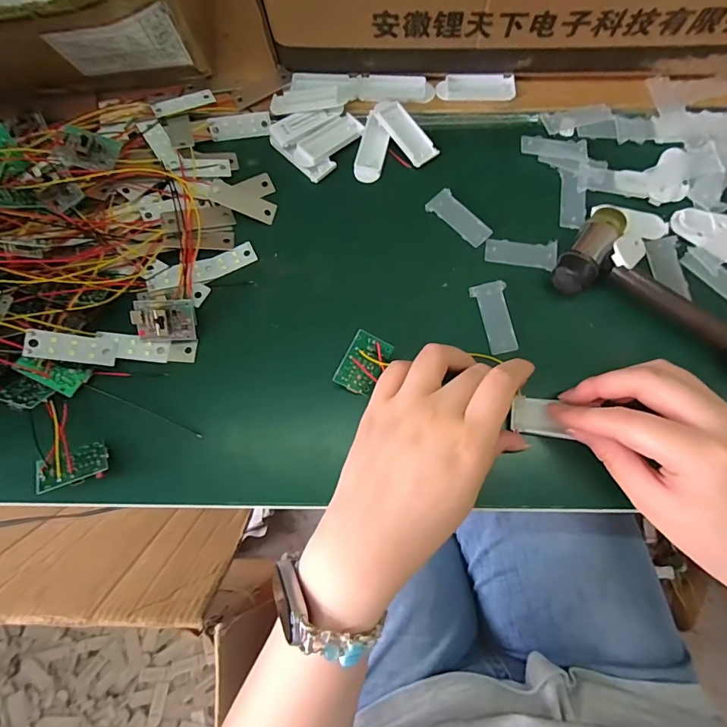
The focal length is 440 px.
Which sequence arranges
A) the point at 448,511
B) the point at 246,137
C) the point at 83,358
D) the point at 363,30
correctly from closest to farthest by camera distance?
the point at 448,511 < the point at 83,358 < the point at 363,30 < the point at 246,137

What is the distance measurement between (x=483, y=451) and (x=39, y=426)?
0.259m

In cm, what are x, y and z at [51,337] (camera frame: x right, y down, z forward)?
(-18.0, -1.5, 25.3)

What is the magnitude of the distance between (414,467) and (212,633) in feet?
1.177

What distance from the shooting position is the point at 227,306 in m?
0.293

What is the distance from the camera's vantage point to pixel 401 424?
23.0 centimetres

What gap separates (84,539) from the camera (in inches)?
22.73

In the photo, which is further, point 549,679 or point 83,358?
point 549,679

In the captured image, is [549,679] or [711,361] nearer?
[711,361]

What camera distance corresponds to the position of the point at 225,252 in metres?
0.301

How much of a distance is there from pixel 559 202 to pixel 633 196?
5.0 centimetres

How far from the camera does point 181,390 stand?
276 mm

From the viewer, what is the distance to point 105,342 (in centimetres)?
27.2

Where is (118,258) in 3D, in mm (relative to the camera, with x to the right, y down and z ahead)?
(-163, -70, 291)

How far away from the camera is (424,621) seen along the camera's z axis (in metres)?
0.376

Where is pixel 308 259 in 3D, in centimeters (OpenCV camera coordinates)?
(-3.8, -7.1, 30.1)

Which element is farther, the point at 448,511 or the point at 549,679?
the point at 549,679

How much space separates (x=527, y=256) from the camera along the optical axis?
0.297 metres

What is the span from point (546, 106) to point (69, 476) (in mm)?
406

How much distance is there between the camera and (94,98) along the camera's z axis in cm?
33.5

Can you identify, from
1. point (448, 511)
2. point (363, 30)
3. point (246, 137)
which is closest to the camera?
point (448, 511)

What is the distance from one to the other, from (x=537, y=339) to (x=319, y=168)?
19.5cm

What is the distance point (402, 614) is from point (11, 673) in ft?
2.497
